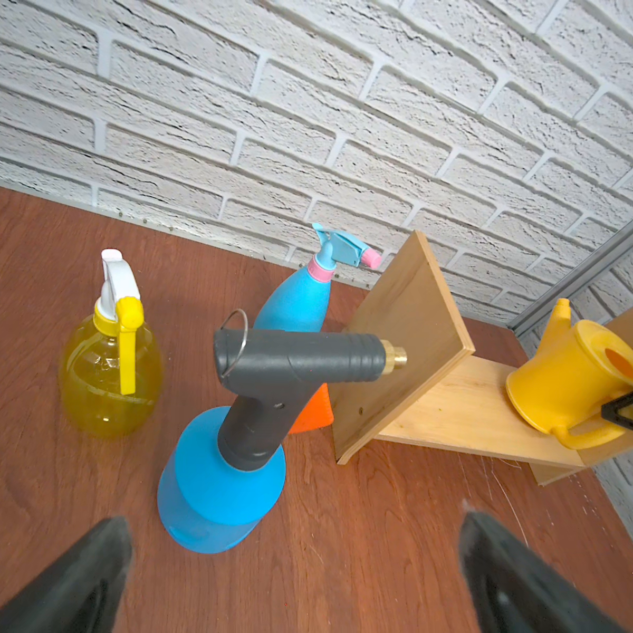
Prompt: If the only one of the yellow bottle at (124, 341) and the light-blue spray bottle at (293, 310) left unmoved is the one nearest the lens, is the light-blue spray bottle at (293, 310) left unmoved?
Response: no

Prompt: Is the sign of range_to(the light-blue spray bottle at (293, 310)) minus range_to(the yellow bottle at (124, 341)) positive or negative?
Response: positive

Prompt: In a swap of the light-blue spray bottle at (293, 310) and the yellow bottle at (124, 341), is the yellow bottle at (124, 341)'s trip across the image toward the left or right?
Response: right

Prompt: If someone behind the camera can't find the yellow bottle at (124, 341), should I say check to the right or left of the light-blue spray bottle at (293, 310)?
Response: left

